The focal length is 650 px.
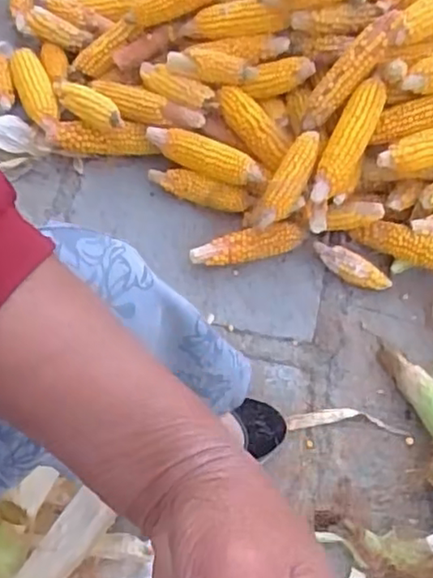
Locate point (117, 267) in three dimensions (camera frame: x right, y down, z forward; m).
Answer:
(-0.056, -0.012, 0.367)

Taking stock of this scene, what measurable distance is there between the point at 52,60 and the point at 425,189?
591 millimetres

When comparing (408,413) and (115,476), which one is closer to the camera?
(115,476)

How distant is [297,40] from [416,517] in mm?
654

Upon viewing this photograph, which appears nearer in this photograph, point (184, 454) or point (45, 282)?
point (184, 454)

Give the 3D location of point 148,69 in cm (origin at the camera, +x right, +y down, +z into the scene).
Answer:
(-9.9, -31.6, 96.4)

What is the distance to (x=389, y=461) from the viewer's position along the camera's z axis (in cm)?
79.7

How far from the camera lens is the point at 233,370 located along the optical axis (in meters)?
0.509

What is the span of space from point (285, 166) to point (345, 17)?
229 millimetres

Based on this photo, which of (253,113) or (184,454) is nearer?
(184,454)

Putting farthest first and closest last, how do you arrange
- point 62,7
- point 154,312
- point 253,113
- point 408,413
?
1. point 62,7
2. point 253,113
3. point 408,413
4. point 154,312

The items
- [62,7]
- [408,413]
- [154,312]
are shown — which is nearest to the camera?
[154,312]

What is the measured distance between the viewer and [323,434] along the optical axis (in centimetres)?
81.0

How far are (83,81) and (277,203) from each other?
36.6 centimetres

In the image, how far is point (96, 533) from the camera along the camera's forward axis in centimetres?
58.4

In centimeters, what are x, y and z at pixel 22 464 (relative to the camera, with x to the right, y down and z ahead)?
(-12.8, 11.6, 41.2)

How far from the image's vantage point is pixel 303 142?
34.88 inches

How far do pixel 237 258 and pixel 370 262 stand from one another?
0.183m

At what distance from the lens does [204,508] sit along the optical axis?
22.0 cm

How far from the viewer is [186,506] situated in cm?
22.5

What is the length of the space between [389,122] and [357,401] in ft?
1.260

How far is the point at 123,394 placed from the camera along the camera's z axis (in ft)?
0.849

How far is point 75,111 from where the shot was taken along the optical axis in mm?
941
